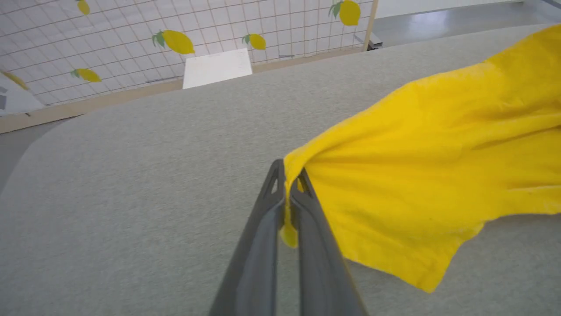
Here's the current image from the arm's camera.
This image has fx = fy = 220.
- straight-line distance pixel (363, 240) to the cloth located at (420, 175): 69mm
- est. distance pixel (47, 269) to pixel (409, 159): 318mm
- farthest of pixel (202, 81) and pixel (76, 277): pixel (202, 81)
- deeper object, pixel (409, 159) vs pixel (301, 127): pixel (301, 127)
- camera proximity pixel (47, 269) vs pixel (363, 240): pixel (363, 240)
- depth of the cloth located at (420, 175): 159mm
